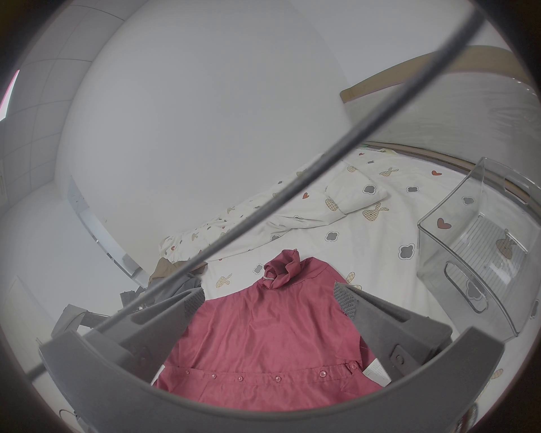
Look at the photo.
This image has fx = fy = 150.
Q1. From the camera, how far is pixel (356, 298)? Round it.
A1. The depth is 7 cm.

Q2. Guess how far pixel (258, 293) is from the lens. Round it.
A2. The camera is 39 cm from pixel (258, 293).

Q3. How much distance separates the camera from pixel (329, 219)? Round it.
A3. Depth: 48 cm.

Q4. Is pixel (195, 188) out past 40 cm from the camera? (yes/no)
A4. Yes

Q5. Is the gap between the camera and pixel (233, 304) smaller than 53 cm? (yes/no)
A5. Yes

